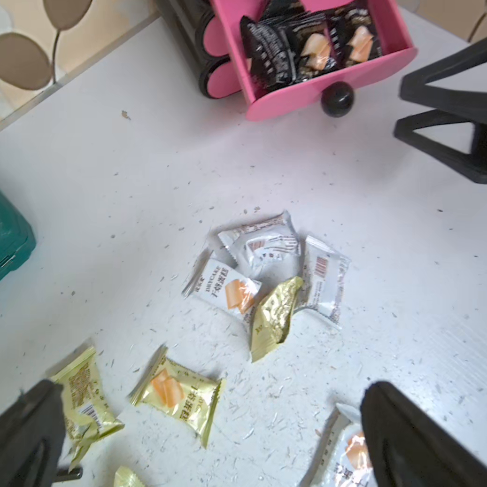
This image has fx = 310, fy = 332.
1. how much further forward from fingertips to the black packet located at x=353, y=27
roughly 29 cm
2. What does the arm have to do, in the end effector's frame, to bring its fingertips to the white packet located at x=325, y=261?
11 cm right, then 10 cm down, then 21 cm forward
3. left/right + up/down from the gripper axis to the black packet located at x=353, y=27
14 cm right, then 11 cm up
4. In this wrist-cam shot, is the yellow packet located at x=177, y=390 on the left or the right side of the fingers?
left
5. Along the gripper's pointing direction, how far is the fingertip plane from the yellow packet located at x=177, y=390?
roughly 13 cm
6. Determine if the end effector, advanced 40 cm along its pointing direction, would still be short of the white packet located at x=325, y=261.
nope
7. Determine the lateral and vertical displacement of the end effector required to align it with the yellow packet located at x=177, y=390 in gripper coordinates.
3 cm left, then 17 cm down
